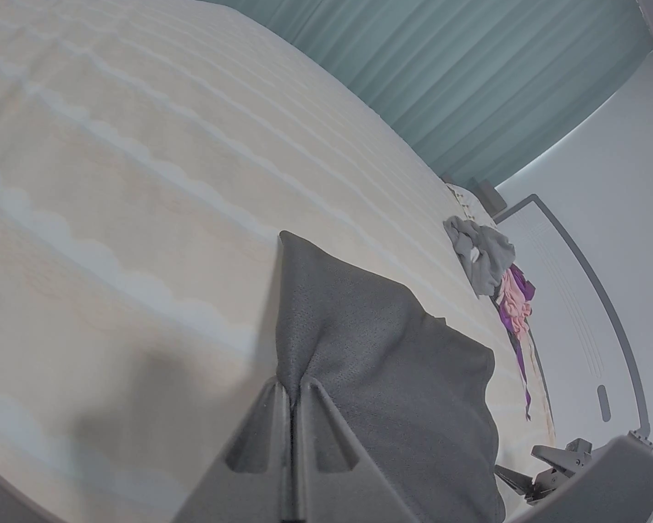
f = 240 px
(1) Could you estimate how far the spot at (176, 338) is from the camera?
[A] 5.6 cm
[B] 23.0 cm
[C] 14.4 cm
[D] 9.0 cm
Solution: D
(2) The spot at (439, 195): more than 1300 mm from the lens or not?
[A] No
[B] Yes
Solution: A
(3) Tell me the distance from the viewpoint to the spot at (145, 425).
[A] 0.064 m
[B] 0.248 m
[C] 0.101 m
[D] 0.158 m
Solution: A
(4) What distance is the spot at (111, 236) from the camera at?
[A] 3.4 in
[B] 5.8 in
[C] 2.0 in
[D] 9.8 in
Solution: A
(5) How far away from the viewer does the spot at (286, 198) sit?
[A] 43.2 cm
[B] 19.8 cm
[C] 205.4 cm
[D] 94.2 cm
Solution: B
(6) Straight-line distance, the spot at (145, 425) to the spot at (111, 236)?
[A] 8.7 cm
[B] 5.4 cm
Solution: A
